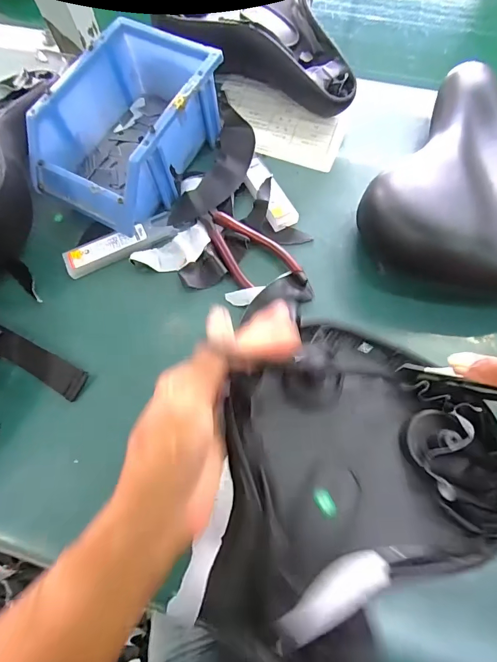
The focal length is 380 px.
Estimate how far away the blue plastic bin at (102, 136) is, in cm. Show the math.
Endpoints: (191, 41), (73, 207)
Physical span ~ 19.3 cm
Apparent span = sqrt((191 - 73)**2 + (207 - 41)**2) = 204 px
Distance from the camera = focal length * physical span / apparent span = 380 * 19.3 / 204 = 36.0 cm
